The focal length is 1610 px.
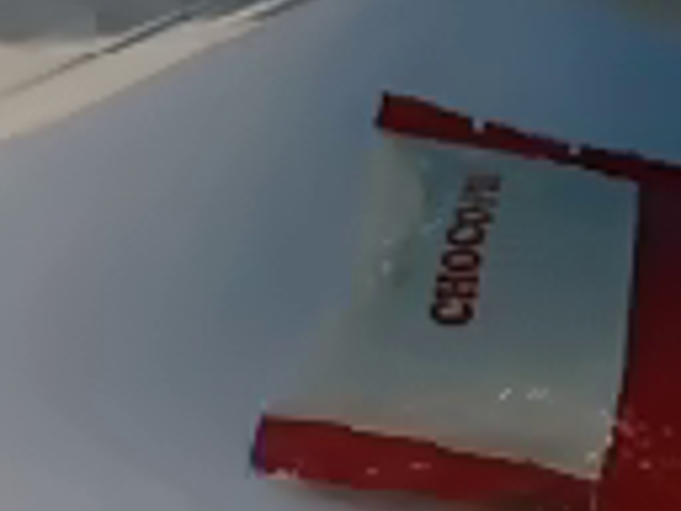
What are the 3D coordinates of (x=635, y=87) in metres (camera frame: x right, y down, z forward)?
(0.080, -0.045, 0.430)

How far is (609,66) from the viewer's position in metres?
0.44

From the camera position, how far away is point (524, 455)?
283mm

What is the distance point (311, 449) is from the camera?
285mm

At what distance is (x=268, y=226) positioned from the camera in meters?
0.35

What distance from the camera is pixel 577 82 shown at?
1.401 feet

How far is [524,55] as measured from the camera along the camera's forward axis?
0.43m

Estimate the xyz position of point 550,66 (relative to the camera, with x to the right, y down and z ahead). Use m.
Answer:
(0.057, -0.051, 0.431)

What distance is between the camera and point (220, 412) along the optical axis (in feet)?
1.00

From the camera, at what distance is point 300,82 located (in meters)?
0.40

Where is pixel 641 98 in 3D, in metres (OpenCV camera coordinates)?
(0.080, -0.042, 0.426)

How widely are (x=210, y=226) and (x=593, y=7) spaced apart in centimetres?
16.5

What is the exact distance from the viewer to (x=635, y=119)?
417 mm
